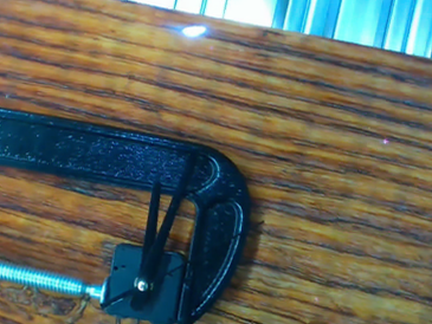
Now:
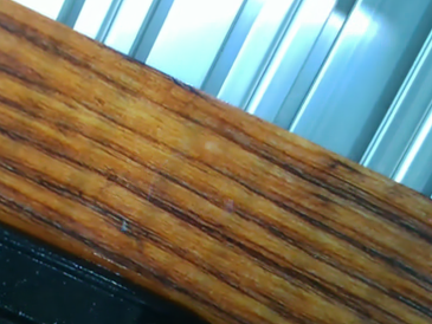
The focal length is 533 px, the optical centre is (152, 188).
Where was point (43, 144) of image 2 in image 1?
[83, 67]
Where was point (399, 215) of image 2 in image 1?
[313, 54]
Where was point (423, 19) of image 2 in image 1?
out of view
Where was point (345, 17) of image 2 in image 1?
out of view
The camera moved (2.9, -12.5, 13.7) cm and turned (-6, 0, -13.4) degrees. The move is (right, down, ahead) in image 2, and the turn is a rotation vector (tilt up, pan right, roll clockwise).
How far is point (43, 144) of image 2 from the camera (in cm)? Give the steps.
In image 1: (83, 67)
Lens distortion: small
Corrected for the turn = (83, 67) rotated by (6, 0, 13.4) degrees = (118, -6)
Disparity in y = -6 - 144 = -150 px
Pixels from centre = -6 - 188 = -194 px
Depth = (focal length · move down - pixels from centre · move ahead) / disparity = (533 · (-12.5) - (-194) · 13.7) / (-150) = (-6662.5 - (-2657.8)) / (-150) = -4004.7 / (-150) = 26.7 cm
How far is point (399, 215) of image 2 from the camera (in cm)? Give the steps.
In image 1: (313, 54)
Lens distortion: small
Corrected for the turn = (313, 54) rotated by (6, 0, 13.4) degrees = (352, 36)
Disparity in y = 36 - 215 = -179 px
Pixels from centre = 36 - 188 = -152 px
Depth = (focal length · move down - pixels from centre · move ahead) / disparity = (533 · (-12.5) - (-152) · 13.7) / (-179) = (-6662.5 - (-2082.4)) / (-179) = -4580.1 / (-179) = 25.6 cm
